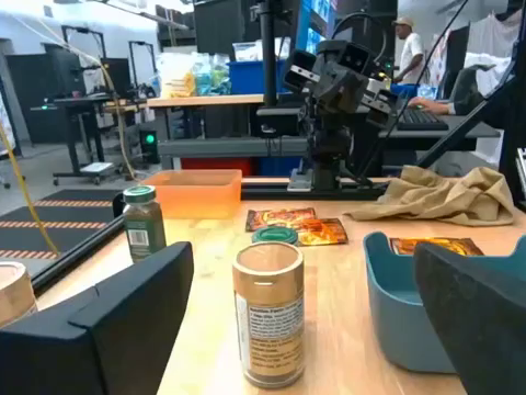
Suppose the green-lidded jar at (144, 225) gets bumped leftward in the photo. Does that move it toward the centre?
=> no
For someone being photographed and looking back at this camera, is the dark green lid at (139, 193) on their left or right?
=> right
